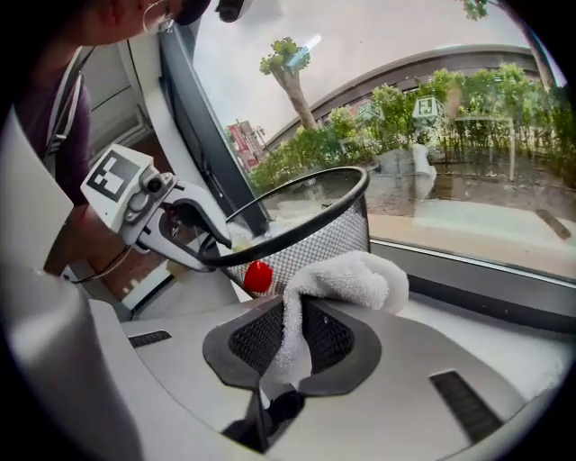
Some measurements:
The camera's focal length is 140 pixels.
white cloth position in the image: <346, 280>
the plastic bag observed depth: not in view
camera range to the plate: plate not found
